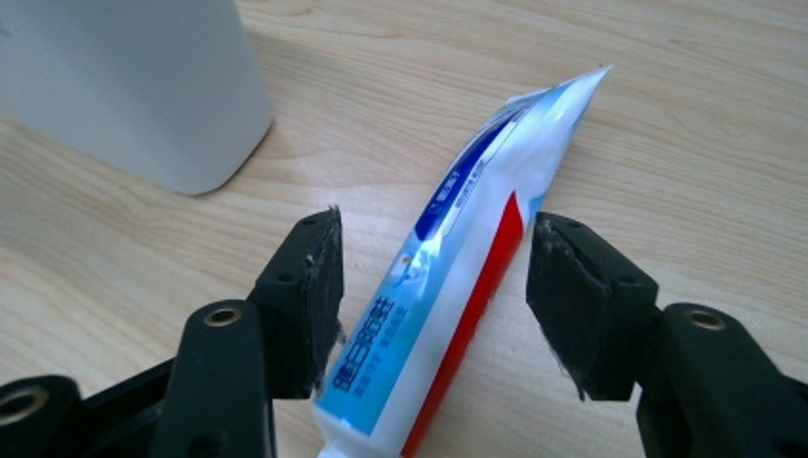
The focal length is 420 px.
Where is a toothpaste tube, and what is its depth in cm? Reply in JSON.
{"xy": [397, 365], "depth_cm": 12.7}
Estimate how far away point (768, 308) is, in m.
0.172
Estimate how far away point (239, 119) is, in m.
0.189
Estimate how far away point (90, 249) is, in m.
0.190
